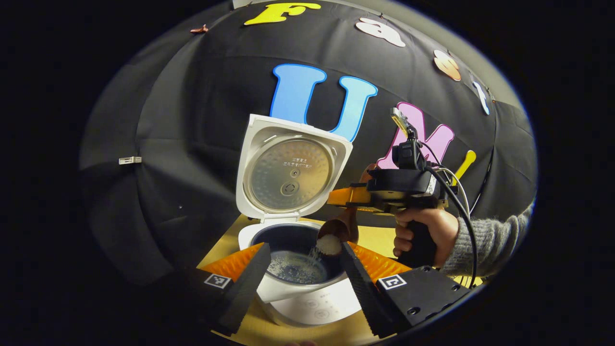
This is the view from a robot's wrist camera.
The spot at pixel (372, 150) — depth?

about 19.0 in

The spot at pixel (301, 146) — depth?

about 11.2 in

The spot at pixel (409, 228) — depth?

about 6.3 in

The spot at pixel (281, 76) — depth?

about 14.2 in

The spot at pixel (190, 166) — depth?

about 18.4 in

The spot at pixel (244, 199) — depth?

about 11.4 in

